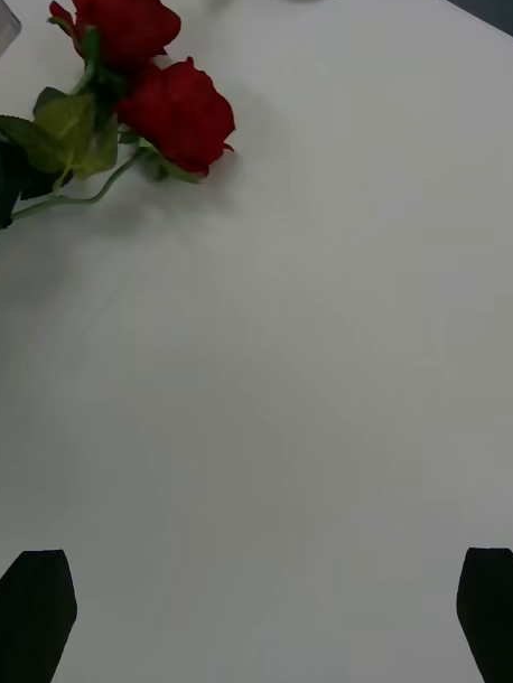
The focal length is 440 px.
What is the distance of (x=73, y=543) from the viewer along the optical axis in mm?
318

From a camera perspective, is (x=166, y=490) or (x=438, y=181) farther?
(x=438, y=181)

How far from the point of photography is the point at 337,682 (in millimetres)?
302

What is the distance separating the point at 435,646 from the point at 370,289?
26.3 centimetres

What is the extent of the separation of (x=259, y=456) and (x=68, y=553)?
15.6cm

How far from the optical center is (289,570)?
314 millimetres

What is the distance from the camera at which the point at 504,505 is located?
0.321 meters

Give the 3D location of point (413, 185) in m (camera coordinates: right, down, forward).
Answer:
(0.129, -0.128, 0.361)

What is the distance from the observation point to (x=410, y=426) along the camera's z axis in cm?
33.0

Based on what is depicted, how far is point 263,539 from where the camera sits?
1.043 feet

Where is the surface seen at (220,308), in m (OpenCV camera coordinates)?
(-0.028, -0.026, 0.346)

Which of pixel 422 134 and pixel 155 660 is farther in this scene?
pixel 422 134

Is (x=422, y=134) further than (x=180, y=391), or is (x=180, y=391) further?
(x=422, y=134)

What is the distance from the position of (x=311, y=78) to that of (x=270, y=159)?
0.084 meters

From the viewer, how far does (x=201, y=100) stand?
0.301m

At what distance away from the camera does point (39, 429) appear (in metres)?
0.331

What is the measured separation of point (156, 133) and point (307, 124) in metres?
0.135

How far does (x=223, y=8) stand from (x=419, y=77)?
7.23 inches

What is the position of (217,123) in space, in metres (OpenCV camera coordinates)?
(-0.027, -0.154, 0.310)

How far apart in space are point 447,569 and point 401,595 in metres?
0.038

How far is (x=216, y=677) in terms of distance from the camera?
0.995 feet
